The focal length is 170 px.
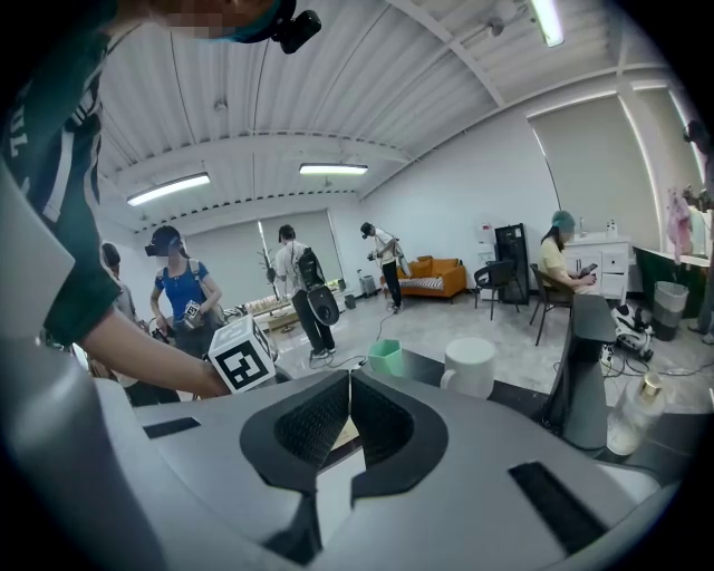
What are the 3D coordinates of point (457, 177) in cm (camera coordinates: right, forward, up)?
(168.0, 219.2, 174.4)

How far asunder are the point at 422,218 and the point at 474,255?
3.978ft

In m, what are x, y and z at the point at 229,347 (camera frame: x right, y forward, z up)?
(-0.150, 0.170, -0.074)

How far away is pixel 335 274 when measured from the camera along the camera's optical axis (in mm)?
4122

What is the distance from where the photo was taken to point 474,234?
2299mm

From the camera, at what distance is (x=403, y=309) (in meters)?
2.774

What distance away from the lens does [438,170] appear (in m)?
2.391

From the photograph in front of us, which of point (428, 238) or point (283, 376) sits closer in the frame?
point (283, 376)

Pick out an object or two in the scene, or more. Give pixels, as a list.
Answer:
- sink [334, 491]

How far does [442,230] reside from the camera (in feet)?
8.990

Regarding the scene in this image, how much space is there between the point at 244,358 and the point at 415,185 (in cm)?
362.0

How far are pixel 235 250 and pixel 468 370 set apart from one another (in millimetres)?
4062

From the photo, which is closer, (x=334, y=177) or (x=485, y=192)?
(x=485, y=192)

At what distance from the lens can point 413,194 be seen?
2.975 meters

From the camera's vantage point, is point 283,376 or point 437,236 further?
point 437,236

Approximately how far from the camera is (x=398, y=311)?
273.0 centimetres

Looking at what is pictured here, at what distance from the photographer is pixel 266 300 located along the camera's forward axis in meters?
3.448

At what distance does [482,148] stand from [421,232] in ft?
5.919
